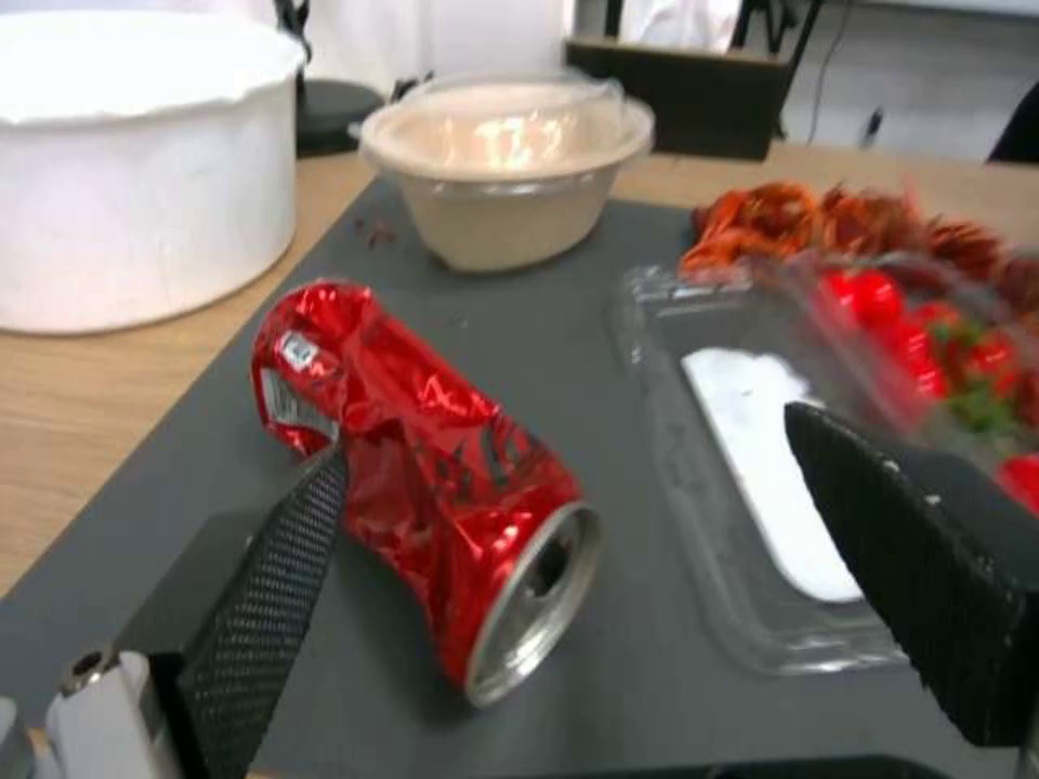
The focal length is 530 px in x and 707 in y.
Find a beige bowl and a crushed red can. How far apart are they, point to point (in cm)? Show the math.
Beige bowl: at (496, 193), depth ≈ 27.5 cm
Crushed red can: at (463, 501), depth ≈ 13.6 cm
Difference across the image ≈ 9.9 cm
Depth difference = 27.5 - 13.6 = 13.9 cm
Distance = √(difference across the image² + depth difference²) = √(9.9² + 13.9²) = 17.1 cm
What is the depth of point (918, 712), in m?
0.157
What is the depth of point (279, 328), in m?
0.186
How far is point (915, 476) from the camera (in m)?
0.080
